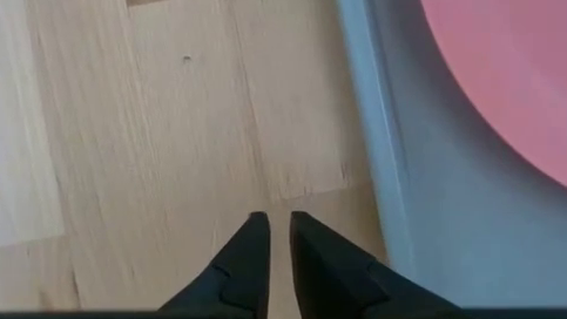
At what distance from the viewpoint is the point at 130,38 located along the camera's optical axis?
163 millimetres

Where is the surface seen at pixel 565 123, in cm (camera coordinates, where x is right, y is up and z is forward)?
(11.4, 1.4, 16.3)

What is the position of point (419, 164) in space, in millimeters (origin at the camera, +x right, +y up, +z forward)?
(58, -2, 168)

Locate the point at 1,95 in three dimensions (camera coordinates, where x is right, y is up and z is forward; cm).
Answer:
(-12.6, 2.9, 15.7)

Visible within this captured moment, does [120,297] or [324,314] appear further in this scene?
[120,297]

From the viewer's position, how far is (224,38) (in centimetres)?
16.6

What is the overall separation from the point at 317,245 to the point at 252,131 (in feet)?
0.298

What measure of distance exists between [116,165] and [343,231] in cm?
10.4

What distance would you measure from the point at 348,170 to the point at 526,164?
0.249ft

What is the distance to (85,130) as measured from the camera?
0.159 metres

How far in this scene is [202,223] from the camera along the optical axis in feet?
0.532

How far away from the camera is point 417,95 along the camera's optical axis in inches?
6.69

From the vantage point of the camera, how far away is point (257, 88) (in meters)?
0.167

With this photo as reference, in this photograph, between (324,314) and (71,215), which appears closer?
(324,314)

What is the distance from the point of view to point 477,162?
0.558 ft

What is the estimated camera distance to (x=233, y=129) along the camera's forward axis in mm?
165

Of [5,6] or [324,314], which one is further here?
[5,6]

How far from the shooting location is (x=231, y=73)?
0.544 ft

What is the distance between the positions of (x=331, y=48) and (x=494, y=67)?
0.066m
